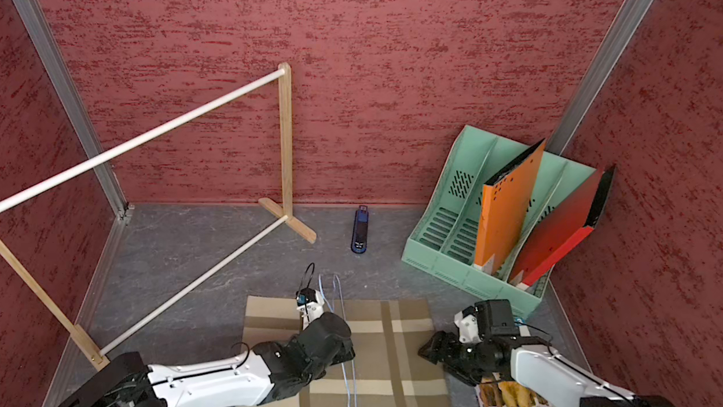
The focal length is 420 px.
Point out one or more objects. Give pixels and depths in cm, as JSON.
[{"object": "red folder", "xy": [576, 217], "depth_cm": 78.9}, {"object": "orange folder", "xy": [504, 202], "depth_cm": 86.2}, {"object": "green file organizer tray", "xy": [444, 233], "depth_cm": 116.6}, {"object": "wooden clothes rack", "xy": [286, 146], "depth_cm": 99.2}, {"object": "dark blue small bottle", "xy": [361, 228], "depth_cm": 117.2}]
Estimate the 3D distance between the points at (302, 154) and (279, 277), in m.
0.337
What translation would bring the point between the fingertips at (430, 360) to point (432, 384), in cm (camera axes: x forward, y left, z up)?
-2.6, 0.4, -4.3
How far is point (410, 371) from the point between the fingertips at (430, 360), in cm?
5.3
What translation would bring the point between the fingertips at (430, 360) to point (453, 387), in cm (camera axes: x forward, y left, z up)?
-1.8, -4.3, -5.3
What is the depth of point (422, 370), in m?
0.893
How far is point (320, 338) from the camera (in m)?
0.627
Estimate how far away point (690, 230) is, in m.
0.729
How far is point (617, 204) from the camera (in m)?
0.898
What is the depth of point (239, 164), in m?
1.153
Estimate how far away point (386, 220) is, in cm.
120.2
